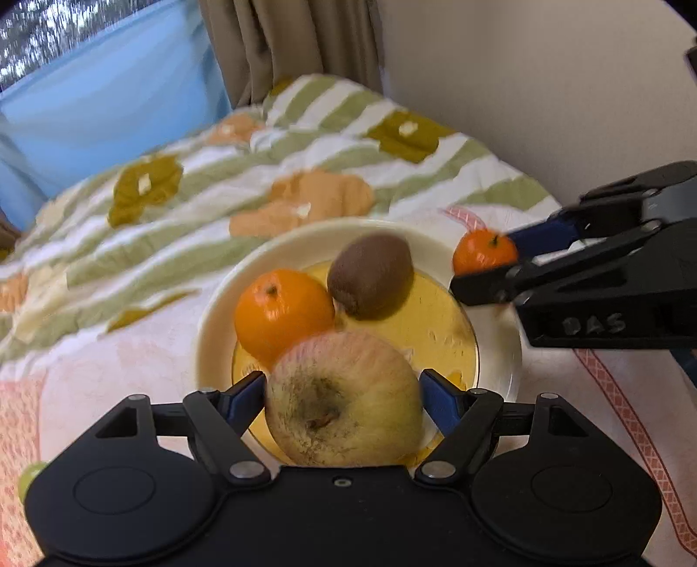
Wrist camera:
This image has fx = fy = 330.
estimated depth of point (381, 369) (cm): 11.8
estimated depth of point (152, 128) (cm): 100.6
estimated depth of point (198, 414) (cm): 8.5
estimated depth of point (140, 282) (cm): 53.5
